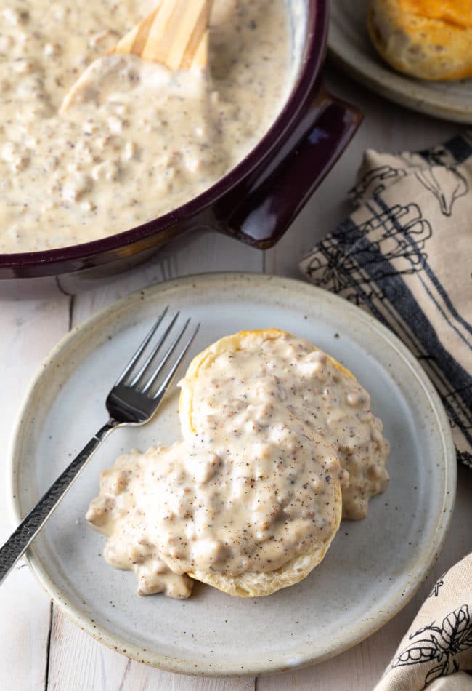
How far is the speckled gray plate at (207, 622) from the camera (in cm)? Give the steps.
Opposite edges: (11, 474), (456, 474)
Real size ≈ 22.1 cm
Size in pixels = 456 − 11 = 445 px
Focal length ≈ 1400 px
Depth = focal length × real size / size in pixels = 1400 × 22.1 / 445 = 69.5 cm
